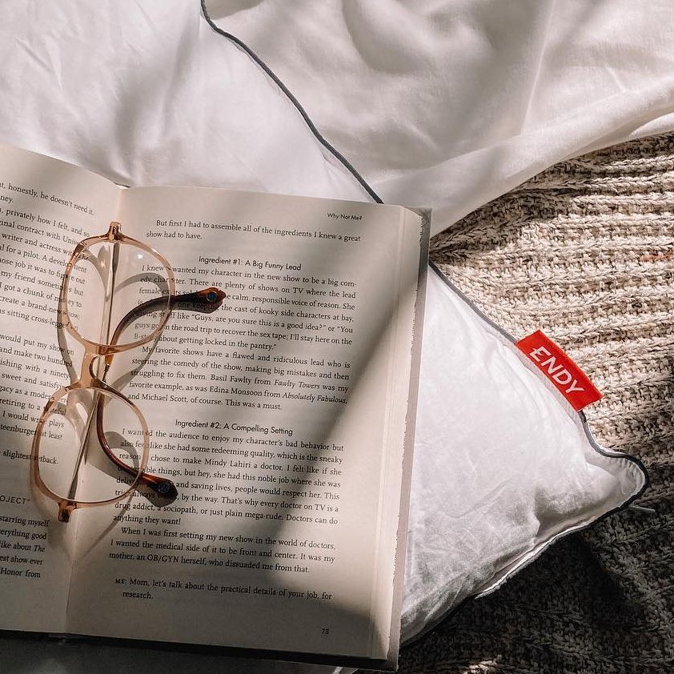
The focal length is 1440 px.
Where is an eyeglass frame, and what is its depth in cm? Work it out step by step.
Pixel: (107, 357)
Opposite edges: (68, 520), (139, 242)
Span in pixels = √((139 − 68)² + (520 − 242)²) = 287 px
Physical span ≈ 13.0 cm
Depth = focal length × physical span / span in pixels = 1440 × 13.0 / 287 = 65.2 cm
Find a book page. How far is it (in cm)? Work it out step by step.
Pixel: (267, 431)
Opposite edges: (233, 645), (302, 198)
Span in pixels = √((302 − 233)² + (645 − 198)²) = 452 px
Physical span ≈ 20.5 cm
Depth = focal length × physical span / span in pixels = 1440 × 20.5 / 452 = 65.3 cm
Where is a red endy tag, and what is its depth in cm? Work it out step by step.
Pixel: (559, 370)
Opposite edges: (527, 336), (591, 402)
Span in pixels = √((591 − 527)² + (402 − 336)²) = 92 px
Physical span ≈ 4.8 cm
Depth = focal length × physical span / span in pixels = 1440 × 4.8 / 92 = 75.1 cm
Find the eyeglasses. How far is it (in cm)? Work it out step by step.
Pixel: (89, 391)
Opposite edges: (66, 522), (132, 238)
Span in pixels = √((132 − 66)² + (522 − 238)²) = 292 px
Physical span ≈ 13.1 cm
Depth = focal length × physical span / span in pixels = 1440 × 13.1 / 292 = 64.6 cm
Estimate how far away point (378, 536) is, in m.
0.650
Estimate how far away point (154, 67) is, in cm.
69.2
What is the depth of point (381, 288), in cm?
67.3
